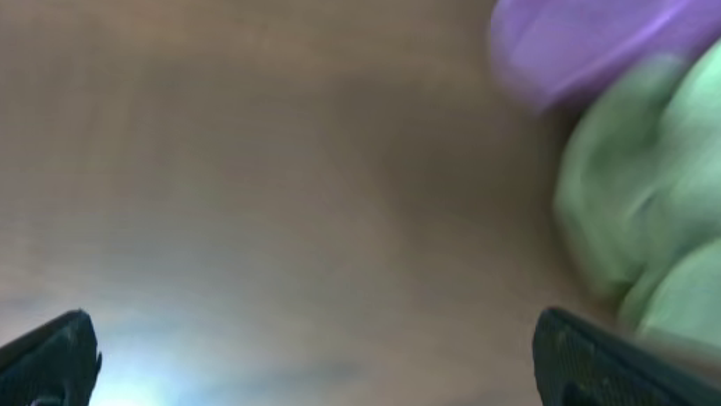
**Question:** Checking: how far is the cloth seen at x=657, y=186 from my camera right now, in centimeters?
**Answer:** Approx. 24.2cm.

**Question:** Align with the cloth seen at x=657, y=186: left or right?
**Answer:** Right.

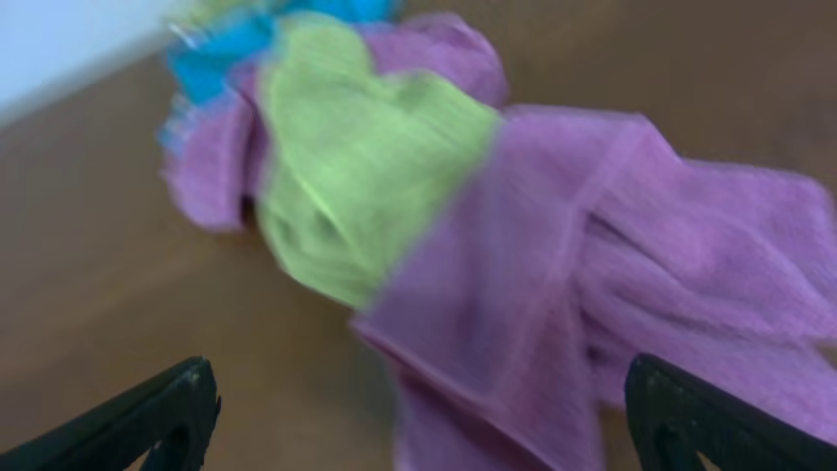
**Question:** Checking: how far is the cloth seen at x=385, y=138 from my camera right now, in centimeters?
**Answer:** Approx. 23.5cm.

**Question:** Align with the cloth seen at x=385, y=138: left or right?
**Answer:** Left.

